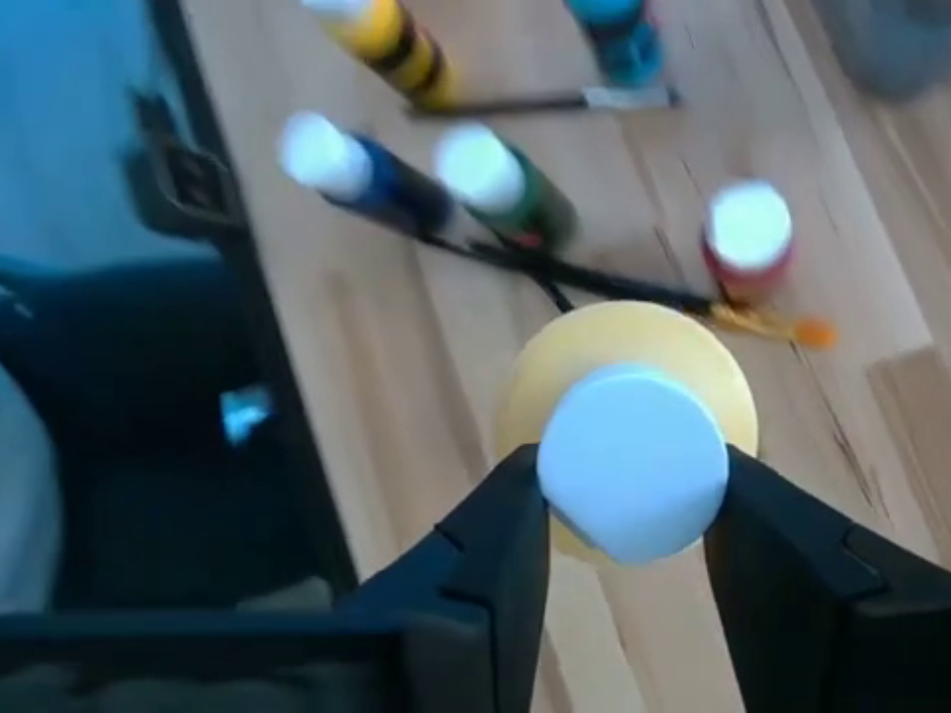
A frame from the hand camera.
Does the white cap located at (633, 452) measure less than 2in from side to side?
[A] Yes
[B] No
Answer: A
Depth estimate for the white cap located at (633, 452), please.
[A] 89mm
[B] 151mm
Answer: A
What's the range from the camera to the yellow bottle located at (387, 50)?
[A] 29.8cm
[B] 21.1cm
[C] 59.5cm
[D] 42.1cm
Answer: A
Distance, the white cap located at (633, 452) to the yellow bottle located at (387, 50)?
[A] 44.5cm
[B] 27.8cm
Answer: B
